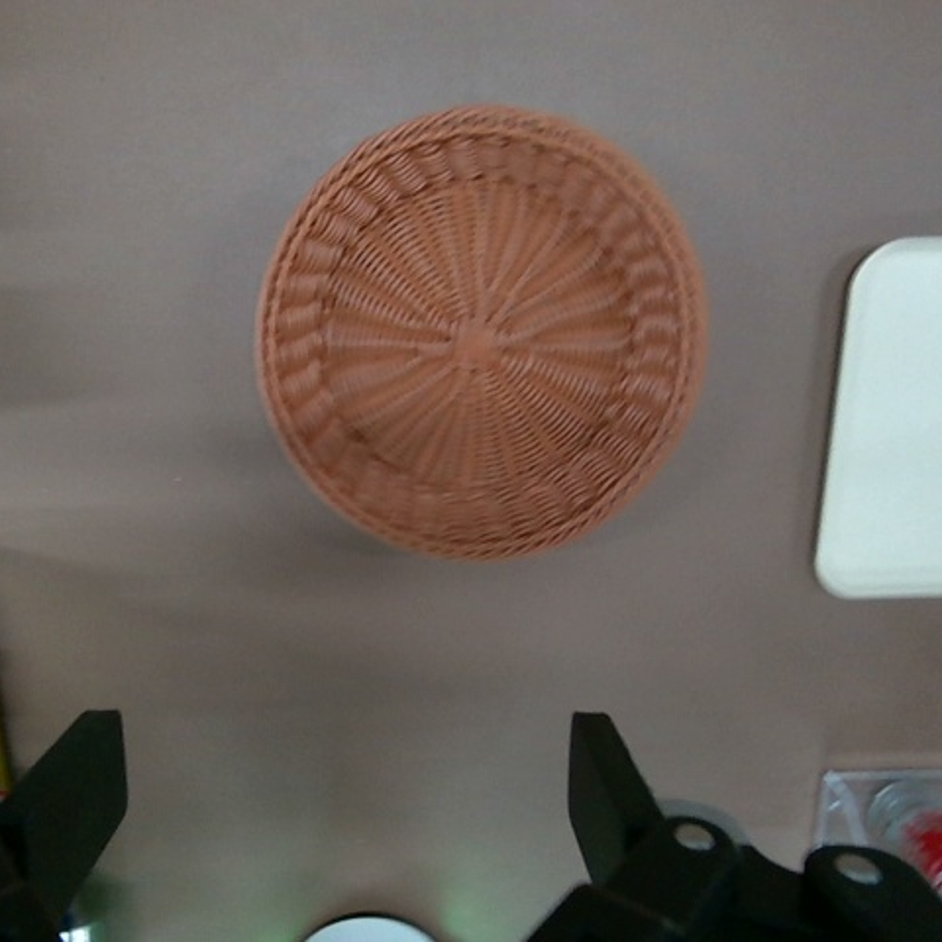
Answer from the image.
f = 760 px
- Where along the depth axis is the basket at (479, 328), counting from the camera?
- 539 millimeters
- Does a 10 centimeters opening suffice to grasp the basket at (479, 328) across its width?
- nope
